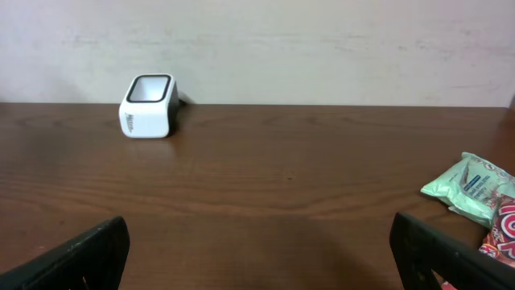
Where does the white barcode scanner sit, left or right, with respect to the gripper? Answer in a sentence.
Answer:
Horizontally, the white barcode scanner is offset from the gripper to the left.
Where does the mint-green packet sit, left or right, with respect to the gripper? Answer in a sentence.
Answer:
Horizontally, the mint-green packet is offset from the gripper to the right.
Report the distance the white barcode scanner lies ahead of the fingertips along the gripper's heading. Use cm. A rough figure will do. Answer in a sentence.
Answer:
The white barcode scanner lies ahead of the gripper tips, along the gripper axis, by 37 cm.
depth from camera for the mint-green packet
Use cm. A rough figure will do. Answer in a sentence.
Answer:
In this image, the depth of the mint-green packet is roughly 33 cm.
